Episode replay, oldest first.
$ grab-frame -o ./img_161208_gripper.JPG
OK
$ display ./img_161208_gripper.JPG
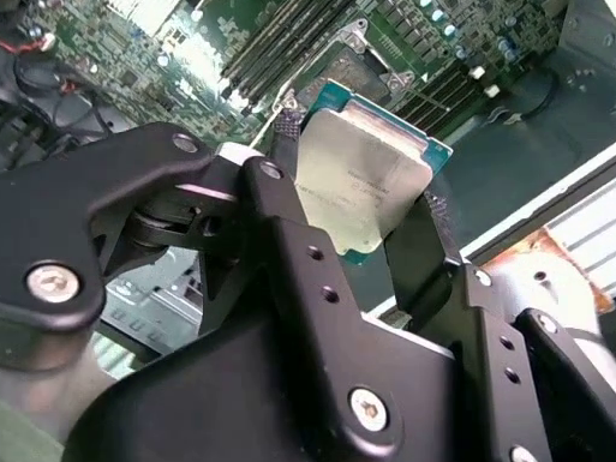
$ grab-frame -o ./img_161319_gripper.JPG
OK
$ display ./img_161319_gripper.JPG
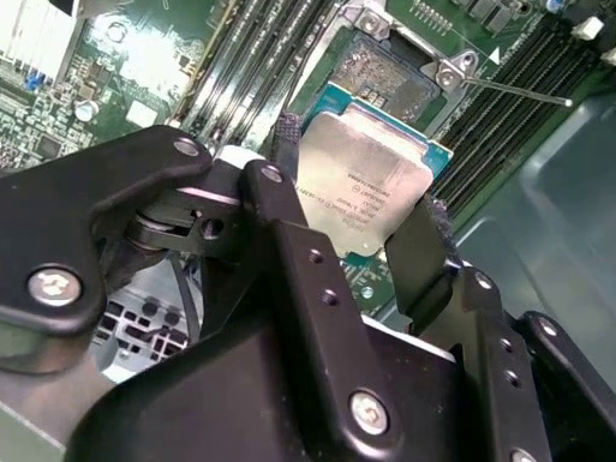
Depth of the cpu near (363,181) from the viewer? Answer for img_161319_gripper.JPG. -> 0.145 metres
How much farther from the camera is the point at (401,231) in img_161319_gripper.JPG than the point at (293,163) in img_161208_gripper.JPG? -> 0.028 metres
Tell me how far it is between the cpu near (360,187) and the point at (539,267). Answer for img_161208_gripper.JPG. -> 0.395 metres
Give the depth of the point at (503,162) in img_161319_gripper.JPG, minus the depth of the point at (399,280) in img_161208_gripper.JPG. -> 0.110 metres
